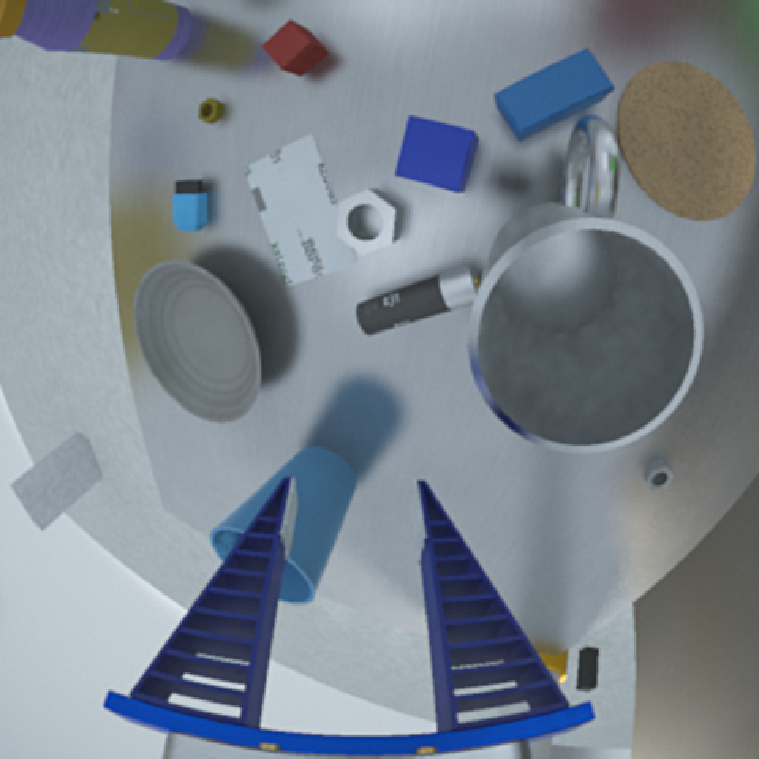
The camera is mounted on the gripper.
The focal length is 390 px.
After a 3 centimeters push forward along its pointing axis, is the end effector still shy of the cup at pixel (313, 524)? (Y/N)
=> Y.
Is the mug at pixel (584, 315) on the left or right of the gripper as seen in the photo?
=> Right.
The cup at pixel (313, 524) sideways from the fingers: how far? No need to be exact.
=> 3 centimeters to the left.
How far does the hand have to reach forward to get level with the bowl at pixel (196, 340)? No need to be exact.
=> Approximately 17 centimeters.
